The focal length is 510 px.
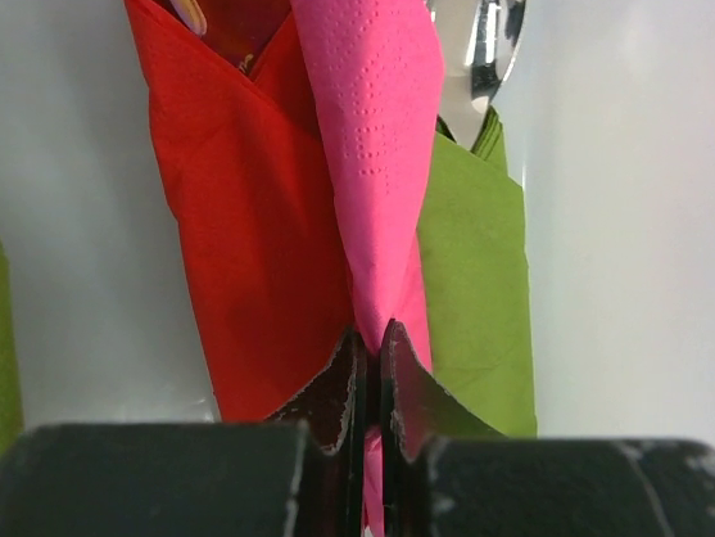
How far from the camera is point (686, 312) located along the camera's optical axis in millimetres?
289

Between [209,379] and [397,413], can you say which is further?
[209,379]

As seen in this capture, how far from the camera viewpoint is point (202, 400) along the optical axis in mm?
155

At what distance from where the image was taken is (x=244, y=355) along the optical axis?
13.6 centimetres

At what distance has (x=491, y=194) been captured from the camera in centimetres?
17.2

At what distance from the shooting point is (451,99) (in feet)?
0.51

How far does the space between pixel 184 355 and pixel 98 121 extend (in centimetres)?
6.7

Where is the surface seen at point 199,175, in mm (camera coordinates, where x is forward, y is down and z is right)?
(120, -22, -37)

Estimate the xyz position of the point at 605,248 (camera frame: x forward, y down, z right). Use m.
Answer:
(0.238, -0.010, 0.121)

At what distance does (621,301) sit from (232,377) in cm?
20.8

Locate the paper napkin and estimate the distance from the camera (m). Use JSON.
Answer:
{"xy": [372, 129], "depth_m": 0.103}

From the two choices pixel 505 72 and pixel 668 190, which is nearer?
pixel 505 72

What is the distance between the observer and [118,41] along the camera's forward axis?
0.12m

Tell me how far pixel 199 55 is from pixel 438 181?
8.0 centimetres

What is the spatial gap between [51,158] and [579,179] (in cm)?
19.7

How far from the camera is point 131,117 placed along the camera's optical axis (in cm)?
12.9

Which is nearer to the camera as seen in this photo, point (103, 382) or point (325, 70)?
point (325, 70)

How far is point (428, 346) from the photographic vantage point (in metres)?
0.16
